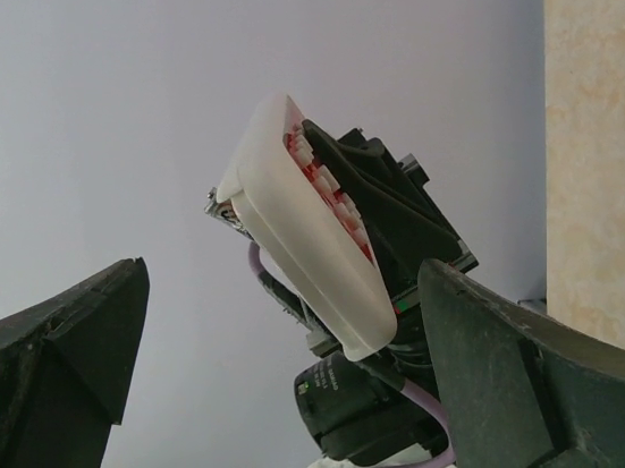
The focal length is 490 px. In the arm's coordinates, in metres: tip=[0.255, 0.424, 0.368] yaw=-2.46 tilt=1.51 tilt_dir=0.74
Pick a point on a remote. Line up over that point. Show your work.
Remote: pixel (312, 236)
Going straight down, the gripper lands: right of the image
Gap right in the image: about 0.019 m (measured parallel to the ground, though from here the point appears left of the landing spot)
Gap up in the image: about 0.045 m
Image right, in the arm's axes = (cos(yaw), sin(yaw)) = (cos(-2.46), sin(-2.46)) = (-0.777, -0.630)
Image up, in the arm's axes = (-sin(yaw), cos(yaw)) = (0.630, -0.777)
Move = gap right * image right + gap up * image up = 0.019 * (-0.777, -0.630) + 0.045 * (0.630, -0.777) = (0.014, -0.047) m
New position = tip + move = (0.255, 0.424) + (0.014, -0.047) = (0.269, 0.377) m
Length of the move = sqrt(0.014^2 + (-0.047)^2) = 0.049 m
Lined up before moving (within 0.02 m)? 0.049 >= 0.02, so no
